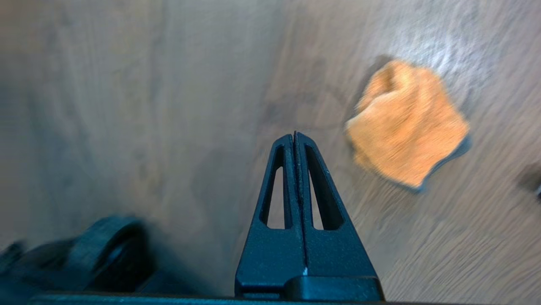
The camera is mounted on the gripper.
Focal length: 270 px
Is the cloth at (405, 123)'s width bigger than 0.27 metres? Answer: No
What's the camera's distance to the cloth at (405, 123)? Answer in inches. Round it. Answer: 12 inches
